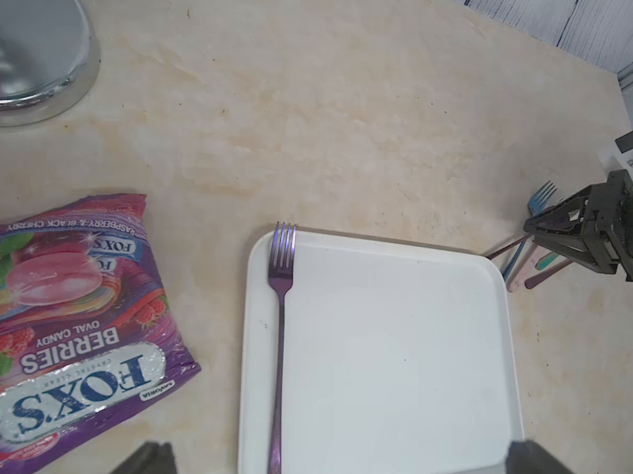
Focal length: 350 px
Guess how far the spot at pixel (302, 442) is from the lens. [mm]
291
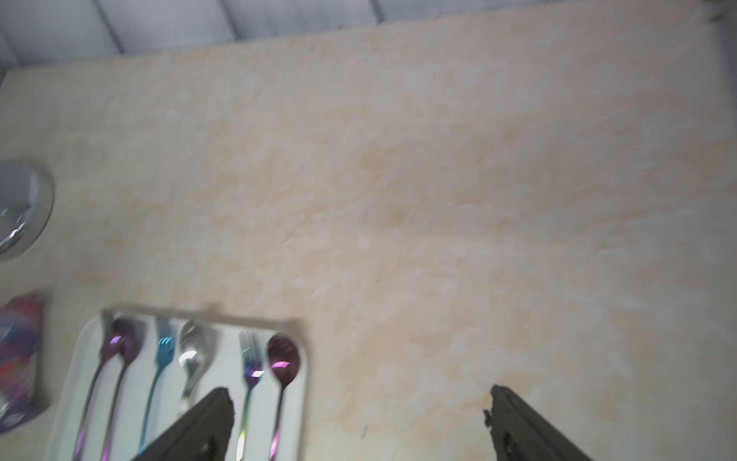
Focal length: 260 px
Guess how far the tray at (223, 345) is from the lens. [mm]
303
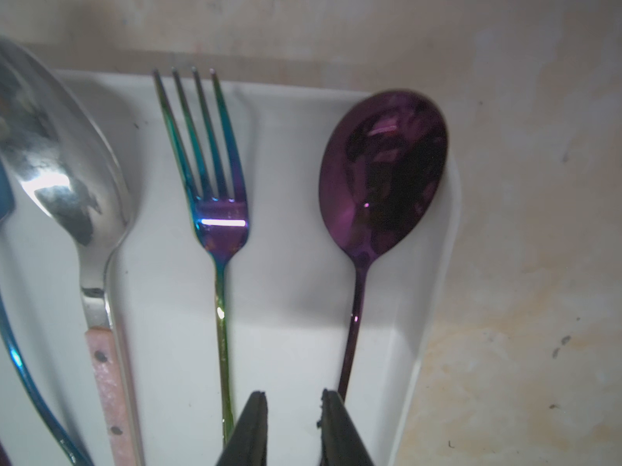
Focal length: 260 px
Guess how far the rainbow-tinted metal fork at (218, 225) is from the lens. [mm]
97
